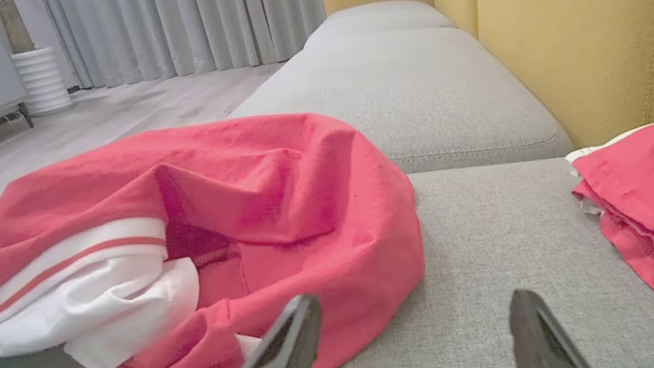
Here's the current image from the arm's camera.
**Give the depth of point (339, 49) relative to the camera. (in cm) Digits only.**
123

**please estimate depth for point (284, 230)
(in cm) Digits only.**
27

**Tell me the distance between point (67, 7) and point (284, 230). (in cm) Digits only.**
411

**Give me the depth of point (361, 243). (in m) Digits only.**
0.22

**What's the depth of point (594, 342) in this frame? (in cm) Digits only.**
19

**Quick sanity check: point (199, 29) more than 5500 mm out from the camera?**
Nope

